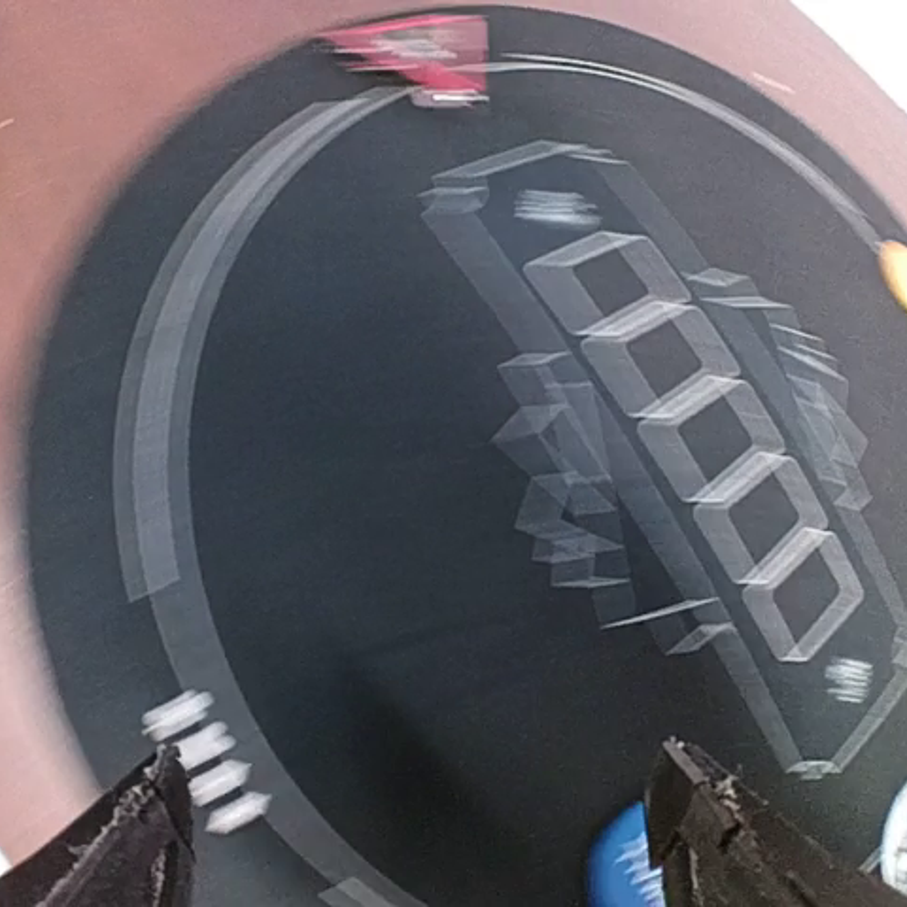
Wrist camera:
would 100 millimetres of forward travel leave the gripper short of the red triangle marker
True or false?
True
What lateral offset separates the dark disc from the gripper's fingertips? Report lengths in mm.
28 to the right
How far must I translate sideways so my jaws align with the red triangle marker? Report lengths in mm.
8 to the right
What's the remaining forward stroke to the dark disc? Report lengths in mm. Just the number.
125
